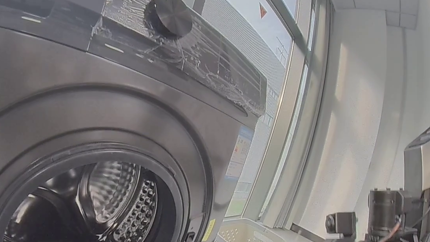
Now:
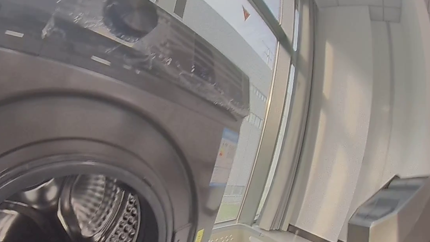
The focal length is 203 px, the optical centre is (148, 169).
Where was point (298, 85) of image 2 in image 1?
[310, 85]
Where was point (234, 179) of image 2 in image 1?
[244, 176]
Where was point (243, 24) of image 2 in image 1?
[259, 21]
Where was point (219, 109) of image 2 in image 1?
[237, 108]
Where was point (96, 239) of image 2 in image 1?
[109, 225]
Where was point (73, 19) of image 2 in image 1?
[118, 19]
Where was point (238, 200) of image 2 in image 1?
[244, 195]
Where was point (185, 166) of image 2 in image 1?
[204, 159]
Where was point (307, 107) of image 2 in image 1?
[317, 108]
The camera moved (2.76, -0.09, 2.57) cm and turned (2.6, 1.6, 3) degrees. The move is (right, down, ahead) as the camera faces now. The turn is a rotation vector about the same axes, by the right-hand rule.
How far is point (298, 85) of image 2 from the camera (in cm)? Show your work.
Match in image 1: (310, 85)
Lens distortion: too large to triangulate
Depth ≈ 172.1 cm
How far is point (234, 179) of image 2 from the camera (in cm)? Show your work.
Match in image 1: (244, 176)
Lens distortion: too large to triangulate
Depth ≈ 174.1 cm
